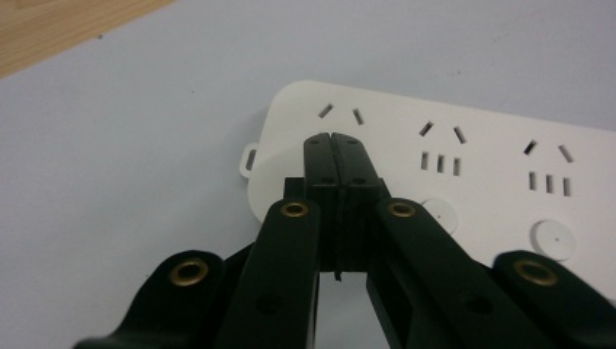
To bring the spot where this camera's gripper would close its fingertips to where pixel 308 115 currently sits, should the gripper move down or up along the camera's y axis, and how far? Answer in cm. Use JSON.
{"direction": "up", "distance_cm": 2.1}

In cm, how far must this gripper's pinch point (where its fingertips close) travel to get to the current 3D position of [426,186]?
4.5

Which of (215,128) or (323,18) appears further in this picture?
(323,18)

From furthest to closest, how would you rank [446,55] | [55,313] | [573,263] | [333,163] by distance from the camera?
1. [446,55]
2. [55,313]
3. [573,263]
4. [333,163]

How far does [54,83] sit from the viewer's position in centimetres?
18.4

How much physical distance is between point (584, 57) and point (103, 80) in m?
0.280

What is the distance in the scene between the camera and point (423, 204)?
12.0 cm

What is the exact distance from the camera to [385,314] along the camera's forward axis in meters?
0.072

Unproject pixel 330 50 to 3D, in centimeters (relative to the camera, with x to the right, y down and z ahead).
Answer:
(1.3, -7.4, 18.6)

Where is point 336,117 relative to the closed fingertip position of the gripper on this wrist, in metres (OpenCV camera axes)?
(0.007, -0.020, 0.027)

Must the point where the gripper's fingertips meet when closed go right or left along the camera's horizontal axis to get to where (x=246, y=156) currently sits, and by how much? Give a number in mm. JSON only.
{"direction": "left", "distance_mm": 35}

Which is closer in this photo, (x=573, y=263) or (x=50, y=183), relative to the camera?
(x=573, y=263)

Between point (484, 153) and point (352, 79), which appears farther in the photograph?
point (352, 79)

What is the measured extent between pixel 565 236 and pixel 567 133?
45 millimetres

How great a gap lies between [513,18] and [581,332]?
0.678 ft

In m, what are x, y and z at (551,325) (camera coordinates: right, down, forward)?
(0.039, 0.024, 0.050)

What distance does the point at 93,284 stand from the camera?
0.144m

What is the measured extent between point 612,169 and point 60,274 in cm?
24.3

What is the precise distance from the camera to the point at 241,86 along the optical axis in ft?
0.586

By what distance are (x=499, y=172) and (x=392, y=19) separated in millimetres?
120

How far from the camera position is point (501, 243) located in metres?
0.116

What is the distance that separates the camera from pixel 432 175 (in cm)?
12.5

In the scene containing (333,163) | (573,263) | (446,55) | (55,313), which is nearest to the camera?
(333,163)

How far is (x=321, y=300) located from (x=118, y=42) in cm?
19.2

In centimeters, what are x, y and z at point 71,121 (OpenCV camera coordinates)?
(-13.1, -3.0, 17.4)

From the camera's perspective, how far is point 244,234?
149mm

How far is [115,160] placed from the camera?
0.164 m
